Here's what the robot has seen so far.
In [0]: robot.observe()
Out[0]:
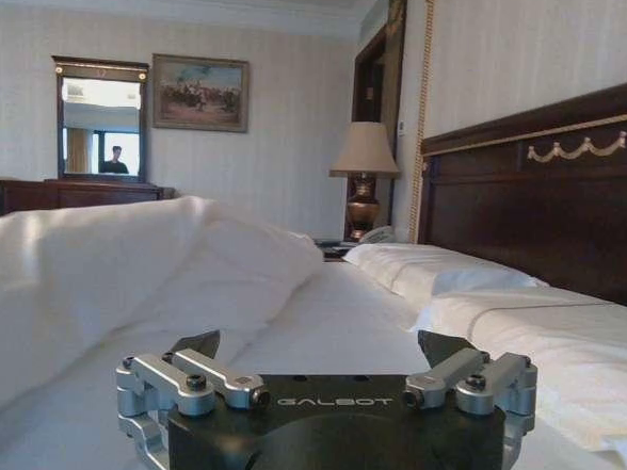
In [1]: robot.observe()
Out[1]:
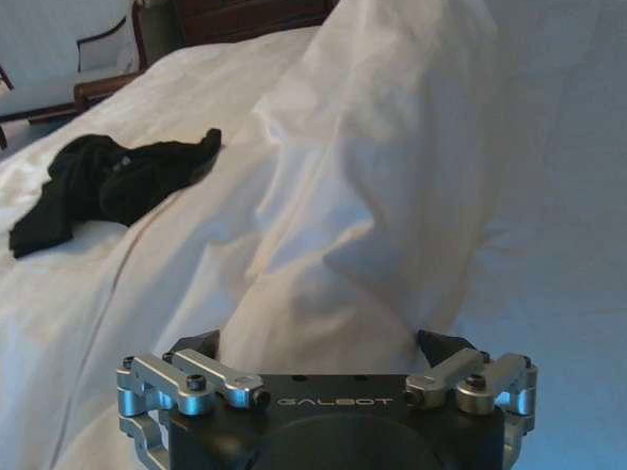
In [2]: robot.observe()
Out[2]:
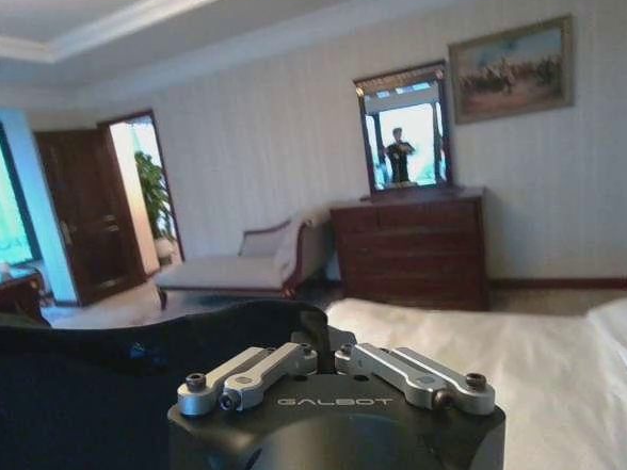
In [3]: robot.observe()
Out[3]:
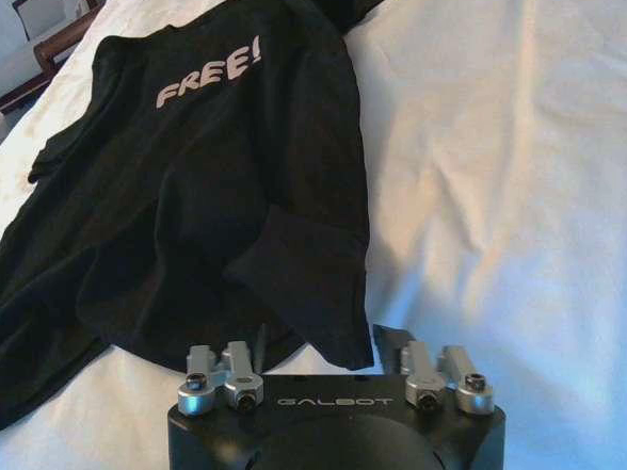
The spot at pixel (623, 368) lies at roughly twenty centimetres from the camera.
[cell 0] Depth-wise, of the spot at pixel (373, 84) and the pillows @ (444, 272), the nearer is the pillows @ (444, 272).
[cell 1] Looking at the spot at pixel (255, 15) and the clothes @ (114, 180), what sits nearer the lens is the clothes @ (114, 180).
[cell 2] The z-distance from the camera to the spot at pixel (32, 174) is four hundred forty-eight centimetres.
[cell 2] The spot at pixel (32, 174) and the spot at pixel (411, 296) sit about four hundred twenty centimetres from each other.
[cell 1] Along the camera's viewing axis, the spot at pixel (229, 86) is one hundred six centimetres out.
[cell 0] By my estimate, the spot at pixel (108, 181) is three hundred forty-six centimetres from the camera.
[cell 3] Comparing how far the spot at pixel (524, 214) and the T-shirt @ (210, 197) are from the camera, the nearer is the spot at pixel (524, 214).
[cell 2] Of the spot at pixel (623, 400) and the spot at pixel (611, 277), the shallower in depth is the spot at pixel (623, 400).
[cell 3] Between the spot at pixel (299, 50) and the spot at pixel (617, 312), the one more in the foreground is the spot at pixel (617, 312).
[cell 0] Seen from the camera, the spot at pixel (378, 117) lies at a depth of three hundred sixty-seven centimetres.
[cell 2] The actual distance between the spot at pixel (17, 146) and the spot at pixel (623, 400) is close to five hundred forty-six centimetres.
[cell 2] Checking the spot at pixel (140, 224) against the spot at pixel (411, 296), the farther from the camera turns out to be the spot at pixel (140, 224).
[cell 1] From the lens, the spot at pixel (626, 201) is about forty-six centimetres away.
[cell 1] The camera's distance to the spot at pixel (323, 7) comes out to two hundred ninety-one centimetres.
